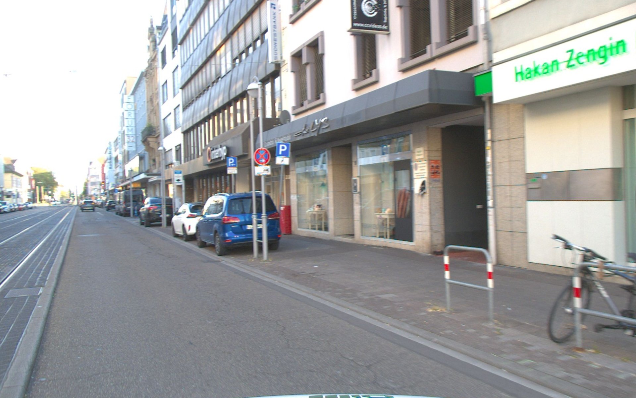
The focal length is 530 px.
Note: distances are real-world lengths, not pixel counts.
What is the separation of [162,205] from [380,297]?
84.4ft

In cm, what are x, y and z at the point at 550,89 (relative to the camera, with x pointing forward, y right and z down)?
(901, 384, -170)

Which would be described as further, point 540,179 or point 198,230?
point 198,230

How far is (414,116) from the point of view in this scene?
13.2 meters

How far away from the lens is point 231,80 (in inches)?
1161

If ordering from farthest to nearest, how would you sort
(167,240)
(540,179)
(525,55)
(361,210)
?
(167,240)
(361,210)
(540,179)
(525,55)

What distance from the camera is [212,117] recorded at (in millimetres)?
34013

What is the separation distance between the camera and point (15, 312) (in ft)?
24.0

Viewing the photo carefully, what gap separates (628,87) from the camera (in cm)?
872

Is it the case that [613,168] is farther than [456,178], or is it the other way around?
[456,178]

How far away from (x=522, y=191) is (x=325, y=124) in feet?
20.5

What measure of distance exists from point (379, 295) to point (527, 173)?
402 cm

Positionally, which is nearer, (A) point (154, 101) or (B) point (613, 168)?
(B) point (613, 168)

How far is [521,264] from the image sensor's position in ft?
34.1

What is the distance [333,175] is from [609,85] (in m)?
10.3

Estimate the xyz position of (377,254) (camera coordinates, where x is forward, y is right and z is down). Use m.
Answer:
(13.16, 1.35, 1.37)

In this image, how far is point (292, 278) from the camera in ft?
34.3

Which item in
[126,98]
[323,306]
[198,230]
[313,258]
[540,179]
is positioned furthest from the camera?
[126,98]

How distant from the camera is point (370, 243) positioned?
15.3 meters

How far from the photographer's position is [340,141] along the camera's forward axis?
17386 millimetres

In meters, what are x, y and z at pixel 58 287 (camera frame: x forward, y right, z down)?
(9.86, -4.88, 1.61)

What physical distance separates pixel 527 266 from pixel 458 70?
3900 mm

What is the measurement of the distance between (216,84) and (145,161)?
3824 cm
